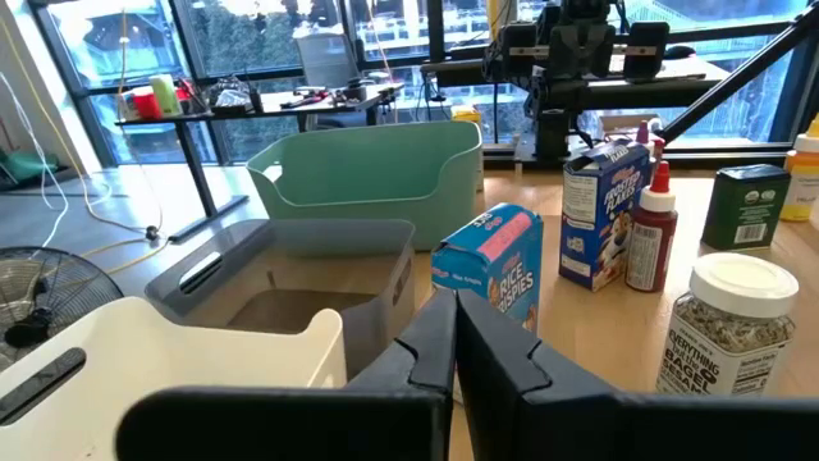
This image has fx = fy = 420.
Should a centred tool travel towards or away from the right side of the frame to grab the grey bin @ (x=277, y=269)?
A: towards B: away from
B: away from
If this photo were printed on thin paper, held up to a light and viewed from the back, on which side would the grey bin @ (x=277, y=269) be: left or right?
A: left B: right
B: right
If the camera rolled a half turn around its lens axis, which side of the image would the white-capped seasoning jar be on, left or right?
A: left B: right
A: left
Where would you grab the white-capped seasoning jar, its left or right side, to pull it in toward the middle of the image?
A: left B: right
A: left
